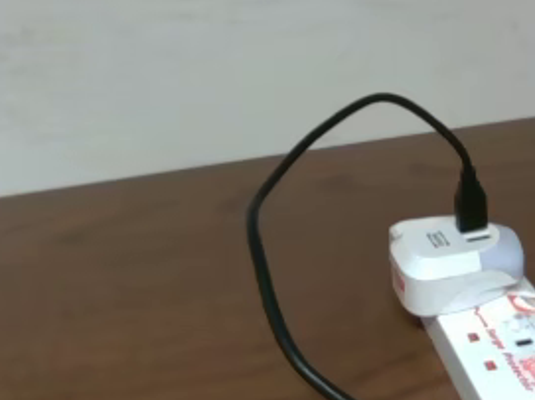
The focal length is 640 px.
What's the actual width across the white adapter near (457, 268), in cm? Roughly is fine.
7
